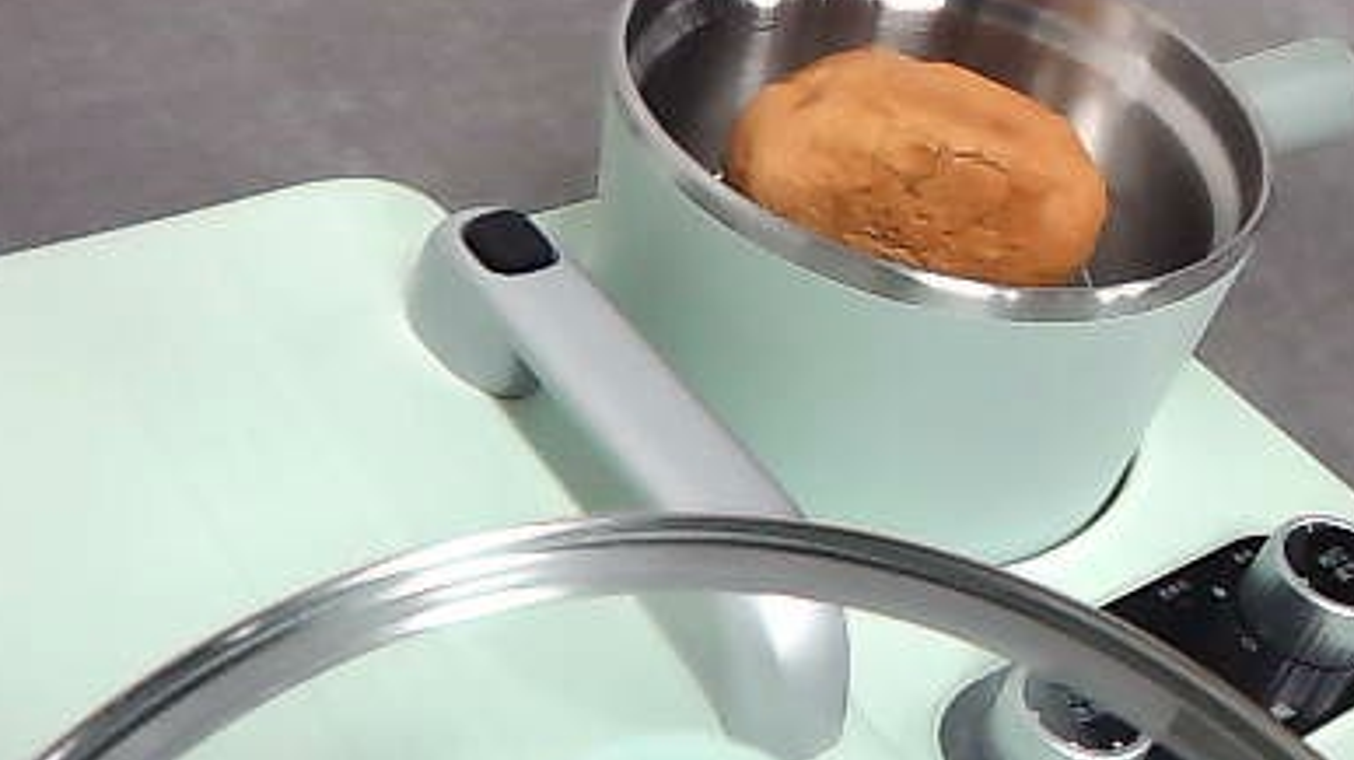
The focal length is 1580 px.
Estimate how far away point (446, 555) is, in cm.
18.4
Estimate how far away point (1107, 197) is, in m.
0.420
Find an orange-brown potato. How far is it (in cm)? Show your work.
Pixel: (914, 166)
Opposite edges: (745, 107), (1102, 219)
Span in pixels = √((1102 − 745)² + (219 − 107)²) = 374 px
Real span ≈ 8.8 cm
Depth = focal length × real span / span in pixels = 1580 × 8.8 / 374 = 37.2 cm
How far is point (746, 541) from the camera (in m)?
0.189
